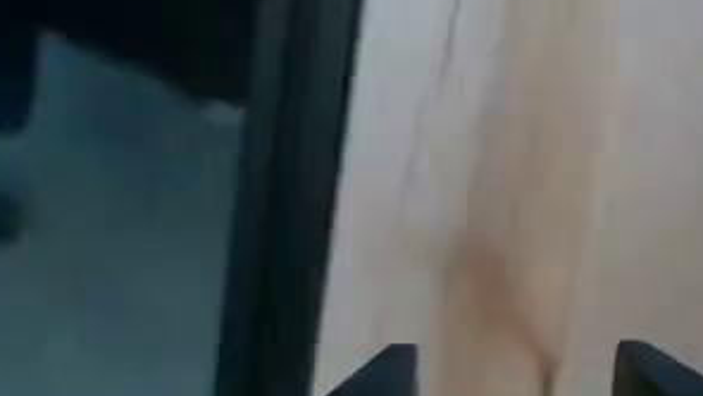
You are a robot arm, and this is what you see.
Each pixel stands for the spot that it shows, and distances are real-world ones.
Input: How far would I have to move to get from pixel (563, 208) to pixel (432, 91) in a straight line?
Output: 35 mm
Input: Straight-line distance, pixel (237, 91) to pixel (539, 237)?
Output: 68 mm
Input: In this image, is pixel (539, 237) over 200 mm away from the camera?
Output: No
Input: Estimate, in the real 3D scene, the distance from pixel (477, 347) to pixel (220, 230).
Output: 59 mm
